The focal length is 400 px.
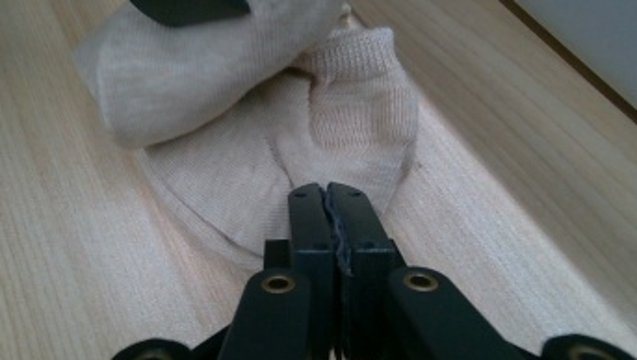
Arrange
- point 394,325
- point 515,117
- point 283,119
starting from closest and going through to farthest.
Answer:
point 394,325, point 283,119, point 515,117

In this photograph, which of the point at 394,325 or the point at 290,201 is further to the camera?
the point at 290,201

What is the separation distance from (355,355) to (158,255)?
2.63 inches

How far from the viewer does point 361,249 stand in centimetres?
6.8

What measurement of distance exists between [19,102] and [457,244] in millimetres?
151

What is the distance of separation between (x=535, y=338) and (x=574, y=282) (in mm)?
19

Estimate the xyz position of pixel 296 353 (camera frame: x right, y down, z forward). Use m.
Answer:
(-0.003, 0.022, 0.051)

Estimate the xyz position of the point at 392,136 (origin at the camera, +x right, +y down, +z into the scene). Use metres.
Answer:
(0.019, -0.011, 0.104)

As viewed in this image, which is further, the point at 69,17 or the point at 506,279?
the point at 69,17

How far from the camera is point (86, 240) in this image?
114 millimetres

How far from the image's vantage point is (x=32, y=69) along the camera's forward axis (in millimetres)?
138

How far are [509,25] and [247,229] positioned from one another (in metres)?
0.112

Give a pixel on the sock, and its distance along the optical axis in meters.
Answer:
(268, 153), 0.105 meters

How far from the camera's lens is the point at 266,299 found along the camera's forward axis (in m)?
0.061

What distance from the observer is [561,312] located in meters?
0.107

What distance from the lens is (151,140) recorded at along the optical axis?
98 mm

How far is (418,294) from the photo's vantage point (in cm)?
6.3

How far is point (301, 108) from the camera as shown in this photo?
0.106 m
